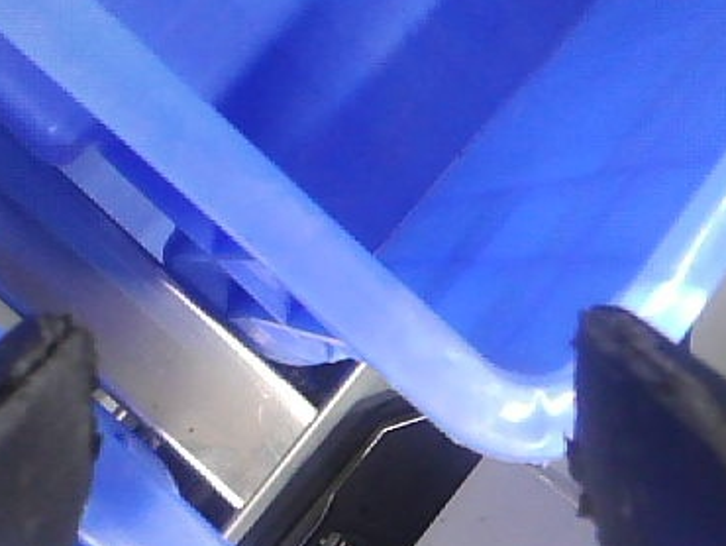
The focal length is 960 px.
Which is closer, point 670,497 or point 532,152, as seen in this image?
point 670,497

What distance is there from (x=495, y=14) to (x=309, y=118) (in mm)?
87

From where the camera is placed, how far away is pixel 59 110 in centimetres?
17.3

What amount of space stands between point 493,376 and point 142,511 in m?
0.066

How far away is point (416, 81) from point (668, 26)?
95 millimetres

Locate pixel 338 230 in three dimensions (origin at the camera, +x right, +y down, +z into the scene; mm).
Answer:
(-4, -8, 174)

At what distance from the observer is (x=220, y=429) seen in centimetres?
28.6

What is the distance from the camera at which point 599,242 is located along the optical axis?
0.220 metres

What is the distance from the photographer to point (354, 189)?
0.347 meters

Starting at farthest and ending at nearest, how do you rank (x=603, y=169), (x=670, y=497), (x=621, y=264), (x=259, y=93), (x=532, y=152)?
(x=259, y=93) > (x=532, y=152) > (x=603, y=169) > (x=621, y=264) > (x=670, y=497)

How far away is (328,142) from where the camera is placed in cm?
34.4

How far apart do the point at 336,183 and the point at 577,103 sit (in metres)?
0.090

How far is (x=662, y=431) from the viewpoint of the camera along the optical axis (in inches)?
3.83

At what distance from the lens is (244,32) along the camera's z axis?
335 millimetres

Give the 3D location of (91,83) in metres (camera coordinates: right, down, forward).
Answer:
(-0.046, -0.032, 0.160)

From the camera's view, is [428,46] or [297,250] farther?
[428,46]

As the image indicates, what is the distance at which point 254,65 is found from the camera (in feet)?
1.101

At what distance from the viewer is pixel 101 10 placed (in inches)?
6.33

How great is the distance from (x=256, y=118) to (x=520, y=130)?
93 millimetres

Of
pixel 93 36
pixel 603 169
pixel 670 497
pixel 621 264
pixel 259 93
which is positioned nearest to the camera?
pixel 670 497

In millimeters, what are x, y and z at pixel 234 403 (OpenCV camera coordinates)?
(-38, 38, 288)

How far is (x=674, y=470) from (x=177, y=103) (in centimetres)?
10.4

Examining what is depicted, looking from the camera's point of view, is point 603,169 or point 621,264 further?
point 603,169
